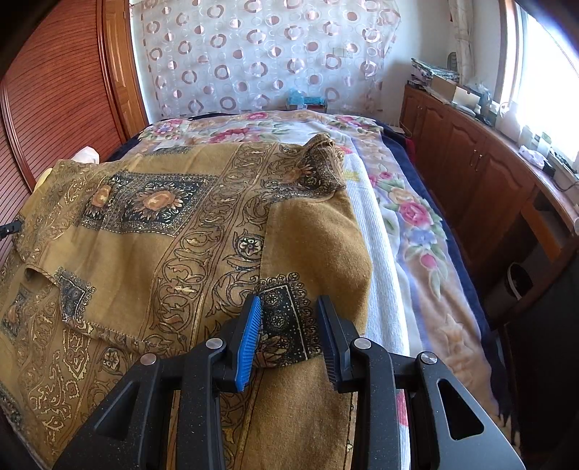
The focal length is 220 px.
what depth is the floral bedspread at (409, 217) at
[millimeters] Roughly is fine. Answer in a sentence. Judging by eye, the floral bedspread at (409, 217) is 635 mm from the camera.
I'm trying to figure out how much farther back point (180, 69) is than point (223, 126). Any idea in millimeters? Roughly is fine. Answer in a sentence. With point (223, 126) set to zero depth, point (180, 69) sits at 183 mm.
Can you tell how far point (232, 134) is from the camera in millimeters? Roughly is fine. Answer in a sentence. Relative to the camera, point (232, 134) sits at a depth of 1002 mm.
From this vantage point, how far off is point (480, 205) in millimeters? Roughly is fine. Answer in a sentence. The z-distance from the camera to point (480, 205) is 748 mm.
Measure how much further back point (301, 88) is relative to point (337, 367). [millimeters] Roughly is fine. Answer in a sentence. The depth gap between point (337, 367) and the farther point (301, 88) is 1391 mm.
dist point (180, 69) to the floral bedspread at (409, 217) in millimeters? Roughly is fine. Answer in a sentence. The distance of point (180, 69) from the floral bedspread at (409, 217) is about 1990 mm.
